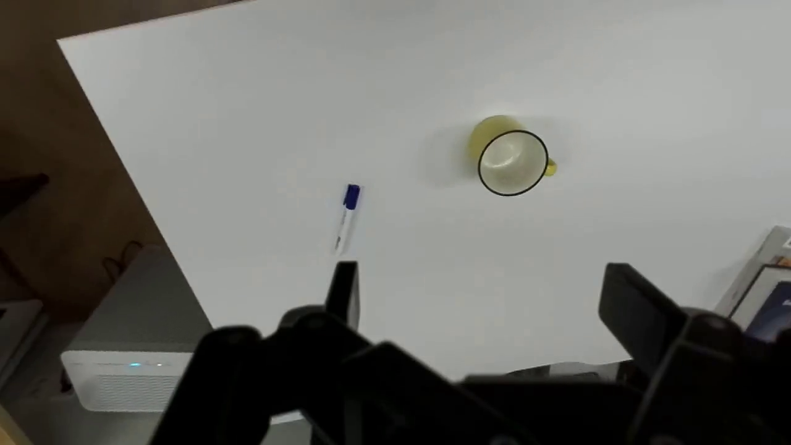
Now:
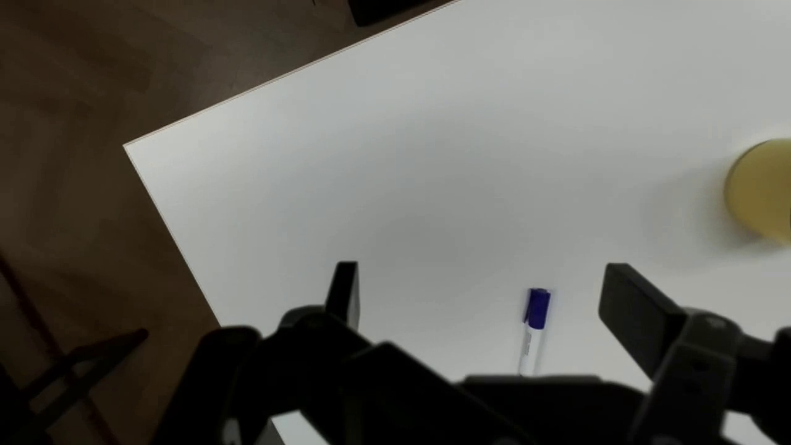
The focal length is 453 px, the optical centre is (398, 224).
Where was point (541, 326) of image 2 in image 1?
[353, 207]
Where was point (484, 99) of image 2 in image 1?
[328, 58]
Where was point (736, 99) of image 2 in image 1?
[480, 88]
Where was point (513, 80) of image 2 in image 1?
[348, 50]
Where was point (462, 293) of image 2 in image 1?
[305, 181]
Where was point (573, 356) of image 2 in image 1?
[372, 229]
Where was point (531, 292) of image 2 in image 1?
[349, 186]
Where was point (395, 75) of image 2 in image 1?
[269, 30]
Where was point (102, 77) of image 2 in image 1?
out of view
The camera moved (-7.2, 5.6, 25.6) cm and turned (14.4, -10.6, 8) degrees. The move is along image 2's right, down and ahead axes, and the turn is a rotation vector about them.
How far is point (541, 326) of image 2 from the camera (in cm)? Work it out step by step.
In image 1: (353, 207)
Lens distortion: small
With the camera's turn undone = (353, 207) rotated by (-14.4, 10.6, -8) degrees = (443, 323)
Disparity in x = 443 − 541 = -98 px
Pixels from centre = 443 − 398 = 45 px
Depth = (focal length × move right − pixels from centre × move ahead) / disparity = (453 × (-7.2) − 45 × 25.6) / (-98) = (-3261.6 − 1152) / (-98) = -4413.6 / (-98) = 45.0 cm
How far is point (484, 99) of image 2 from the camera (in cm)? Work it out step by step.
In image 1: (328, 58)
Lens distortion: small
With the camera's turn undone = (328, 58) rotated by (-14.4, 10.6, -8) degrees = (401, 185)
Disparity in y = 185 − 99 = 86 px
Pixels from centre = 185 − 224 = -39 px
Depth = (focal length × move down − pixels from centre × move ahead) / disparity = (453 × 5.6 − (-39) × 25.6) / 86 = (2536.8 − (-998.4)) / 86 = 3535.2 / 86 = 41.1 cm
